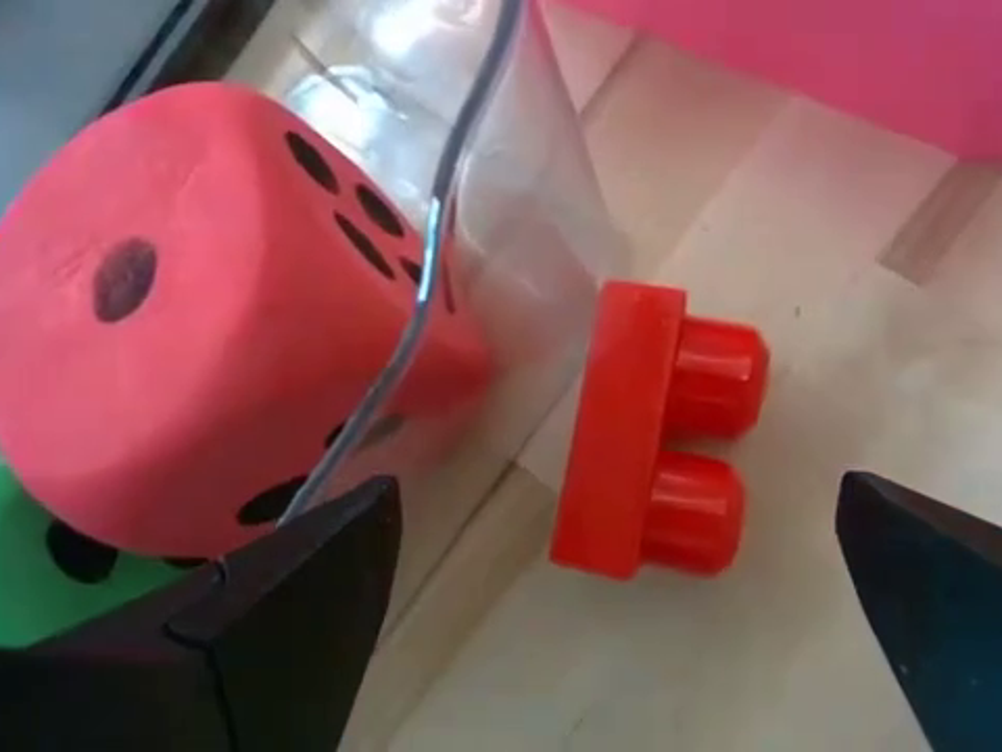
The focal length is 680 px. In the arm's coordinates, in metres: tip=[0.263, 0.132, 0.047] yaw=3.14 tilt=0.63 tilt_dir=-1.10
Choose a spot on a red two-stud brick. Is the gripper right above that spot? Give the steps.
Red two-stud brick: at (650, 435)
Where the gripper would land: (667, 504)
Gap right in the picture ≈ -0.002 m
Gap up in the picture ≈ 0.014 m
Picture right, in the arm's axes = (cos(yaw), sin(yaw)) = (cos(3.14), sin(3.14)) = (-1.000, 0.002)
Picture up, in the arm's axes = (-sin(yaw), cos(yaw)) = (-0.002, -1.000)
Move = gap right × picture right + gap up × picture up = -0.002 × (-1.000, 0.002) + 0.014 × (-0.002, -1.000) = (0.002, -0.014) m
Target = tip + move = (0.263, 0.132) + (0.002, -0.014) = (0.265, 0.118) m
Distance to move = √(0.002² + (-0.014)²) = 0.014 m
Lined up (within 0.02 m)? 0.014 < 0.02, so yes
